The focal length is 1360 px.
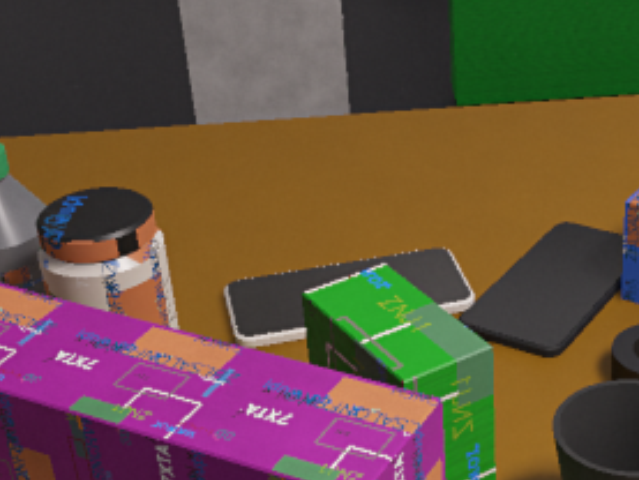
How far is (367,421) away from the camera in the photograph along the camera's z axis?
41.2 cm

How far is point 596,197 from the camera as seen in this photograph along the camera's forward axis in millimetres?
978

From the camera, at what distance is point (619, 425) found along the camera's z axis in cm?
65.9

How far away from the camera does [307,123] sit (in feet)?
3.71
